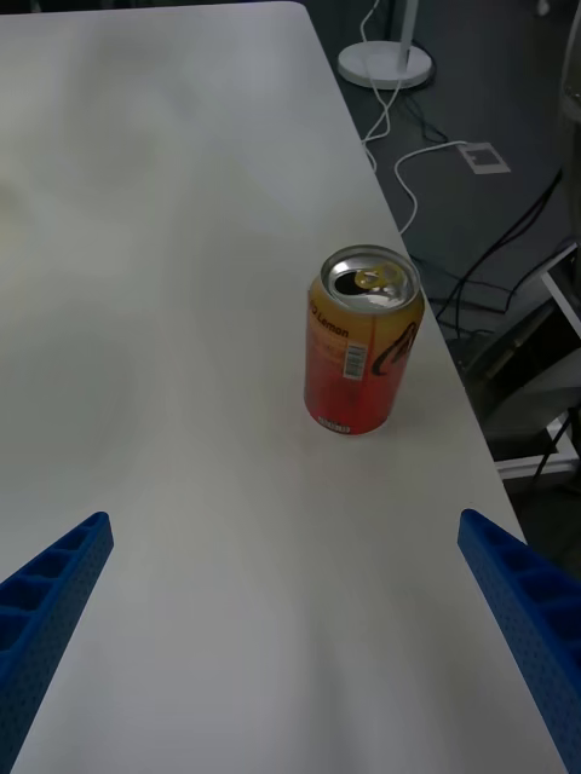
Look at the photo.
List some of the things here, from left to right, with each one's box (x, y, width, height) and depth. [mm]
- red soda can: [305, 246, 120, 188]; 249 mm
- white round stand base: [338, 41, 94, 48]; 2275 mm
- white cable: [359, 0, 43, 172]; 1995 mm
- black cable: [384, 0, 12, 40]; 2509 mm
- black cable: [398, 92, 51, 52]; 2004 mm
- black cable: [405, 39, 33, 54]; 2303 mm
- black cable: [409, 254, 102, 40]; 1540 mm
- black cable: [428, 296, 77, 27]; 1432 mm
- black cable: [525, 404, 56, 92]; 735 mm

